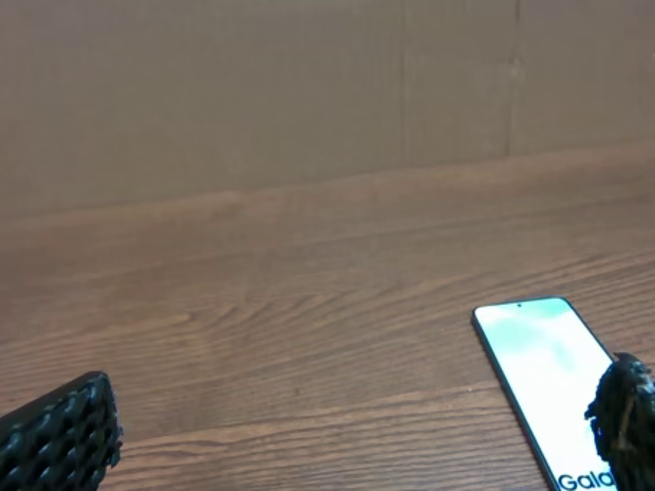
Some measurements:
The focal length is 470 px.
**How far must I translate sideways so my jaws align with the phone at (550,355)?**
right: 13.8 centimetres

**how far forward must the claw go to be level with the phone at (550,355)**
17.4 centimetres

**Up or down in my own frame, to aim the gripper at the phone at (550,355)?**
down

